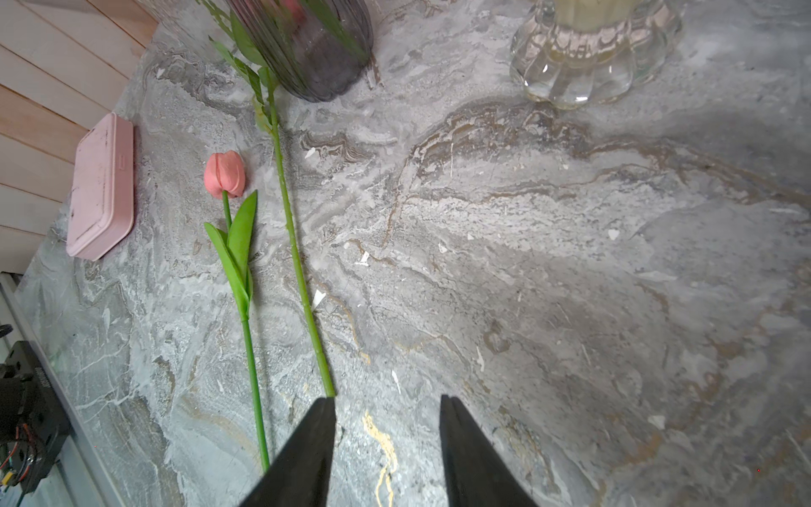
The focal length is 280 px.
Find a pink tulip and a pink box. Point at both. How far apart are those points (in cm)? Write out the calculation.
Pink tulip: pixel (224, 173), depth ~ 27.2 cm
Pink box: pixel (102, 188), depth ~ 36.5 cm
Gap in the image plane ~ 21.1 cm
Depth gap = 36.5 - 27.2 = 9.3 cm
Straight-line distance = sqrt(gap in the image plane**2 + depth gap**2) = sqrt(21.1**2 + 9.3**2) = 23.1 cm
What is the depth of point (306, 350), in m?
0.218
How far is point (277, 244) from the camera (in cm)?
25.9
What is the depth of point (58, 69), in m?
0.497
